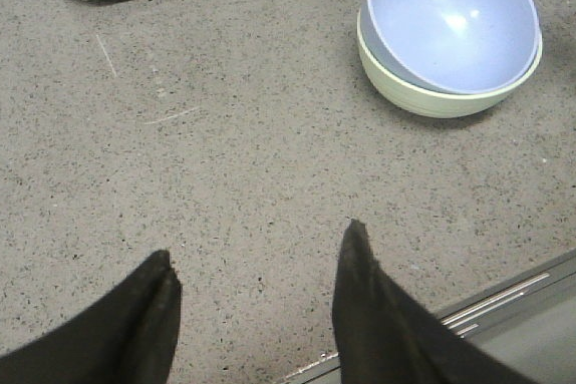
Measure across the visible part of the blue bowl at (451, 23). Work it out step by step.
Actual size ≈ 13.6 cm
Edges: (361, 26), (538, 26)
Size in the image = 538 - 361 = 177 px
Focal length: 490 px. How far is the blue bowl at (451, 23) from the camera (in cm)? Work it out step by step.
Distance from the camera = focal length · actual size / size in the image = 490 · 13.6 / 177 = 37.6 cm
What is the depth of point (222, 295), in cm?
32.8
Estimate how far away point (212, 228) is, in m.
0.352
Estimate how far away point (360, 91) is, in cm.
41.2
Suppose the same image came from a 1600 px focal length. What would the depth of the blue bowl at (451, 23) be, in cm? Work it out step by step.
Distance from the camera = focal length · actual size / size in the image = 1600 · 13.6 / 177 = 122.9 cm
